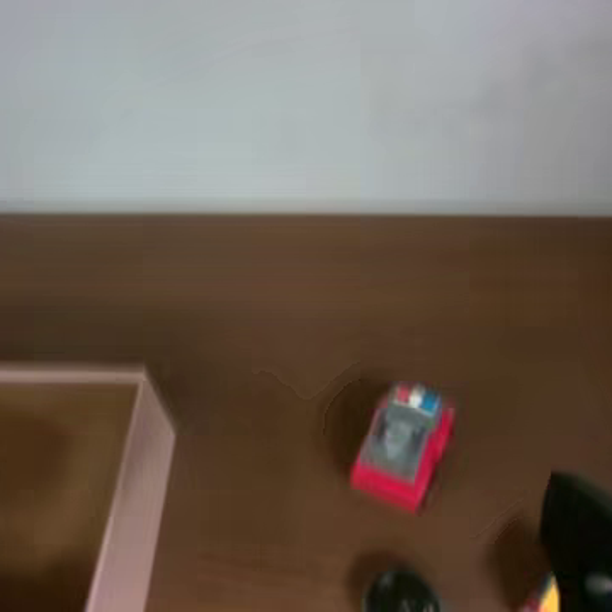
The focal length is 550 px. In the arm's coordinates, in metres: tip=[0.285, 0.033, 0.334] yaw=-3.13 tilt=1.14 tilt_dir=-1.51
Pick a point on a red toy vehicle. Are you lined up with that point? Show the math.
Red toy vehicle: pixel (405, 444)
Spot straight below the gripper: below the image
Offset right in the image ≈ 0.082 m
Offset up in the image ≈ 0.142 m
Image right, in the arm's axes = (cos(yaw), sin(yaw)) = (cos(-3.13), sin(-3.13)) = (-1.000, -0.012)
Image up, in the arm's axes = (-sin(yaw), cos(yaw)) = (0.012, -1.000)
Move = offset right · image right + offset up · image up = 0.082 · (-1.000, -0.012) + 0.142 · (0.012, -1.000) = (-0.080, -0.143) m
Goal = tip + move = (0.285, 0.033) + (-0.080, -0.143) = (0.205, -0.110) m
Length of the move = √((-0.080)² + (-0.143)²) = 0.164 m
Lined up (within 0.02 m)? 0.164 ≥ 0.02, so no
